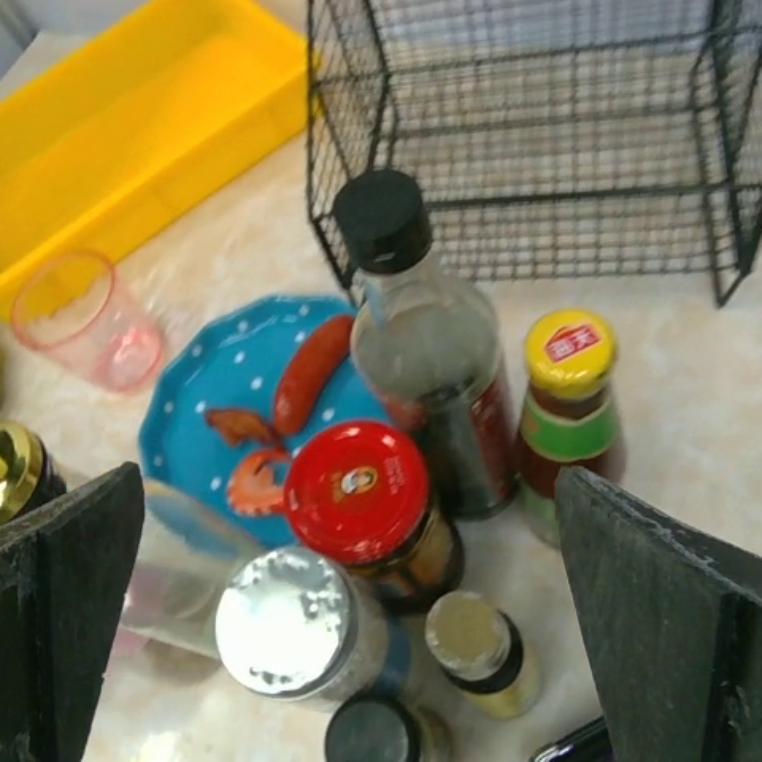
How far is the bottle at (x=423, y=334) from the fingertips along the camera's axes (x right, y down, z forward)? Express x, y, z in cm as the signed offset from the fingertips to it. [2.7, -4.1, 12.7]
